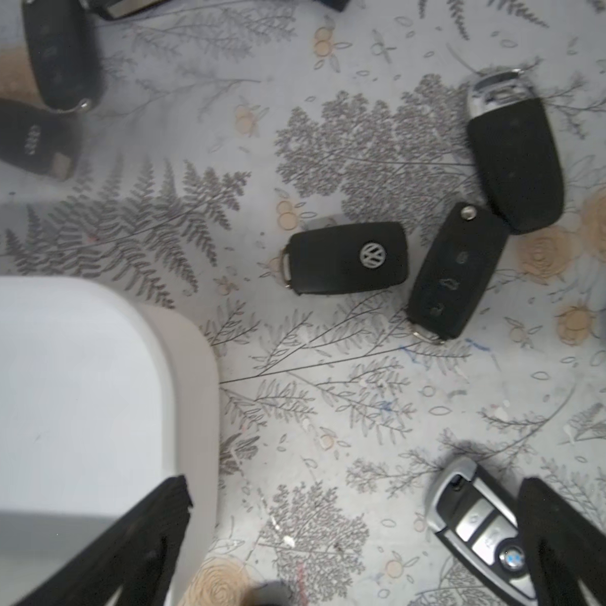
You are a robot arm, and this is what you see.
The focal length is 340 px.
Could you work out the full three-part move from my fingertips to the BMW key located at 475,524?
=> 60mm to the right, 78mm down, 42mm forward.
